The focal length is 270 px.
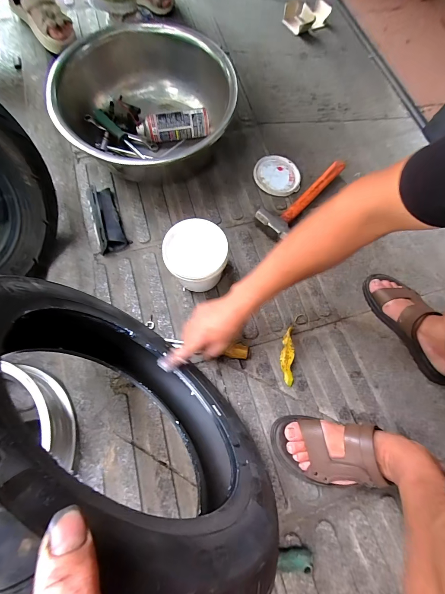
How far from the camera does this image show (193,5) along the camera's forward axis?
90.9 cm

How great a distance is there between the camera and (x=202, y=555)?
0.184 m

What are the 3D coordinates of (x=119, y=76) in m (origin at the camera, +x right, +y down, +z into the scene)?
(-0.263, -0.565, 0.687)

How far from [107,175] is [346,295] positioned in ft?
2.197

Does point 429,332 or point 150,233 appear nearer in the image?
point 429,332

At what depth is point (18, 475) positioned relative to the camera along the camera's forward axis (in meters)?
0.148

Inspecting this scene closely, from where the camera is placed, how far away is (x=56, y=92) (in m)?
0.566

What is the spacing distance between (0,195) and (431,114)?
145.4 cm

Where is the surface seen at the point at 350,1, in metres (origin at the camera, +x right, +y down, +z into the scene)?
(0.581, -1.344, 1.219)

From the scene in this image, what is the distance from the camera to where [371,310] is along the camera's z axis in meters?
0.625

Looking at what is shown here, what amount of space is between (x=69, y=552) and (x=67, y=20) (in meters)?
1.159

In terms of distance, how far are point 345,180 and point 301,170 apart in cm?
13.8

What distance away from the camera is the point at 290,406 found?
531 mm

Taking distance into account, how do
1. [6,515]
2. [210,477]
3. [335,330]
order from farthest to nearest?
[335,330], [210,477], [6,515]

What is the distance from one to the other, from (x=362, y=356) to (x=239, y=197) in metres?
0.483

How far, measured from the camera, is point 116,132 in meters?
0.683

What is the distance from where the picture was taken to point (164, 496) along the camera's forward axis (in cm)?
46.7

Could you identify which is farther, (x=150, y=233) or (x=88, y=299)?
(x=150, y=233)

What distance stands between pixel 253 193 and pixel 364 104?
0.566 m

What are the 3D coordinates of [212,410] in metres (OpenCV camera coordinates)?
(-0.017, 0.185, 0.435)

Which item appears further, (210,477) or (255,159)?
(255,159)

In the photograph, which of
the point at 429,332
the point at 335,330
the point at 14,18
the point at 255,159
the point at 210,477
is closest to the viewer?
the point at 210,477

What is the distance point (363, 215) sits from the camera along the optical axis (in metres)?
0.317
